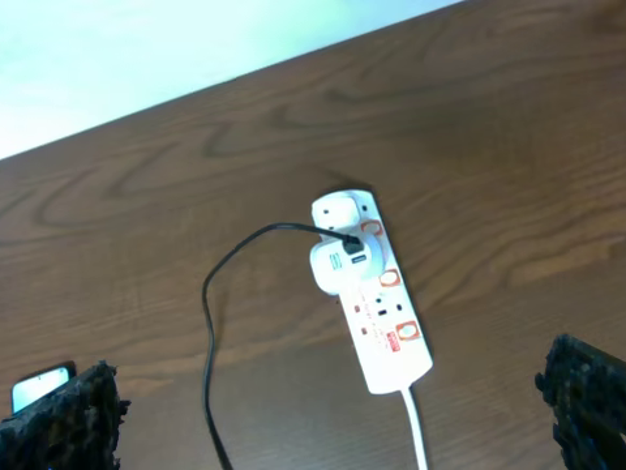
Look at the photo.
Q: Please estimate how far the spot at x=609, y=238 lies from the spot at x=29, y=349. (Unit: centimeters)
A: 65.3cm
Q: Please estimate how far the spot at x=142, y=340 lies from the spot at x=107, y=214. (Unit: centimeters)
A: 16.8cm
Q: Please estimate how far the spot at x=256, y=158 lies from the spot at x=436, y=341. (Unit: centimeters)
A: 29.4cm
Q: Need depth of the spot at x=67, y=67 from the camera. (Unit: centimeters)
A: 47.5cm
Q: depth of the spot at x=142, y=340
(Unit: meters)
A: 0.477m
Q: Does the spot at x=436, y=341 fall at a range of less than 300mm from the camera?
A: nope
